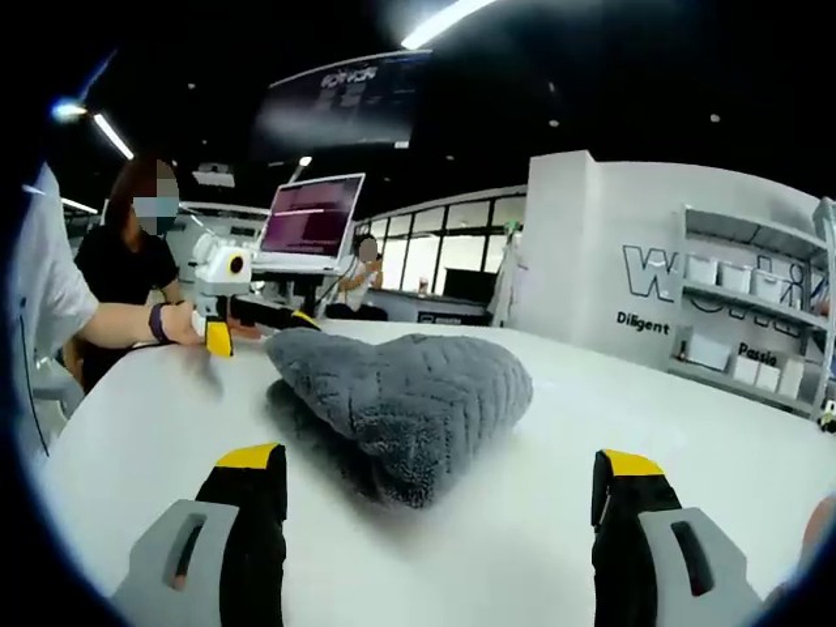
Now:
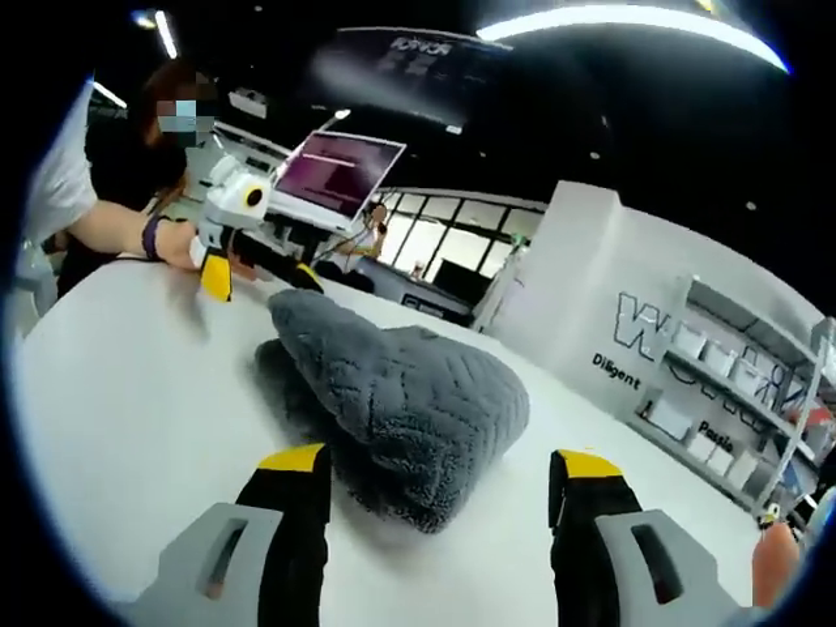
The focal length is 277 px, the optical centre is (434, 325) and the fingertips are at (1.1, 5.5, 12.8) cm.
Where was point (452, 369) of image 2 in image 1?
[427, 357]
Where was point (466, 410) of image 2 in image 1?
[440, 389]
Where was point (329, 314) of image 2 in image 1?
[314, 341]
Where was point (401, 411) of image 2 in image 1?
[375, 402]
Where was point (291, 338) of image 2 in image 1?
[287, 371]
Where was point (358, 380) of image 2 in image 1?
[338, 386]
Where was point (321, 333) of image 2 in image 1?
[307, 358]
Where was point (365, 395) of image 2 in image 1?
[344, 396]
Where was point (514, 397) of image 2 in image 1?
[502, 371]
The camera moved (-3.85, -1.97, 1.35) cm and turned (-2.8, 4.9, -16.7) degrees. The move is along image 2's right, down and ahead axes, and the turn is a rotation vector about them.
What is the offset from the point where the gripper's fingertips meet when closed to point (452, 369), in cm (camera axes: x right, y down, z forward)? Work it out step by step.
Same point in image 1: (427, 357)
Lens distortion: small
With the camera's turn undone = (427, 357) rotated by (2.8, -4.9, 16.7) degrees = (397, 337)
Disparity in x = 397 - 452 = -55 px
Pixels from centre = 397 - 434 = -37 px
Depth = (focal length * move right - pixels from centre * move ahead) / disparity = (277 * (-3.85) - (-37) * 1.35) / (-55) = (-1066.45 - (-49.95)) / (-55) = -1016.5 / (-55) = 18.5 cm
Right of the camera = (x - centre x) * depth / focal length = (452 - 434) * 18.5 / 277 = 1.2 cm
Down from the camera = (y - centre y) * depth / focal length = (369 - 325) * 18.5 / 277 = 2.9 cm
Offset = (right, down, depth) - fingertips = (1.2, 2.9, 18.5) - (1.1, 5.5, 12.8) = (0.1, -2.6, 5.7) cm
Between the fingers? no
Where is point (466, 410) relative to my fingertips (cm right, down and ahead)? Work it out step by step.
Same point in image 1: (440, 389)
Lens distortion: small
With the camera's turn undone = (440, 389) rotated by (2.8, -4.9, 16.7) degrees = (400, 371)
Disparity in x = 400 - 466 = -66 px
Pixels from centre = 400 - 434 = -34 px
Depth = (focal length * move right - pixels from centre * move ahead) / disparity = (277 * (-3.85) - (-34) * 1.35) / (-66) = (-1066.45 - (-45.9)) / (-66) = -1020.55 / (-66) = 15.5 cm
Right of the camera ~ 1.9 cm
Down from the camera ~ 4.9 cm
Offset = (right, down, depth) - fingertips = (1.9, 4.9, 15.5) - (1.1, 5.5, 12.8) = (0.8, -0.6, 2.7) cm
Between the fingers? no
